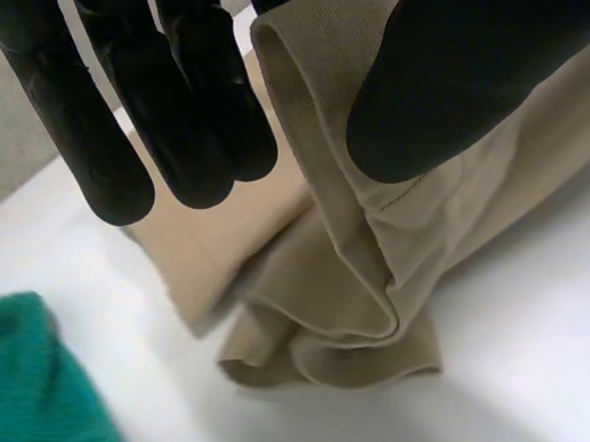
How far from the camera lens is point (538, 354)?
255mm

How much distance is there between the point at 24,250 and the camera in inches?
19.33

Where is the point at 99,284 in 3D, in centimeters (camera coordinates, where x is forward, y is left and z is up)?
(39.0, 15.0, -4.8)

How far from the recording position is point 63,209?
0.518 m

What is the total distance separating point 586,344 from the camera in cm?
25.2

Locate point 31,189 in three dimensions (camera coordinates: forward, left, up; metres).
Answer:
(0.631, 0.331, 0.039)

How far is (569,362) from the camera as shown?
249 mm

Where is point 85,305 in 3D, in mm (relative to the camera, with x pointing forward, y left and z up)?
(379, 156, -63)

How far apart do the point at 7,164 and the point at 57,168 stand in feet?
0.265

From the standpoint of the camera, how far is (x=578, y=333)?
10.11 inches

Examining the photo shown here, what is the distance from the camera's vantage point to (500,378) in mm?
252

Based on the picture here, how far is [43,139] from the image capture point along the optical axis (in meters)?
0.668

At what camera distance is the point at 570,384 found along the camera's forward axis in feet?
0.795
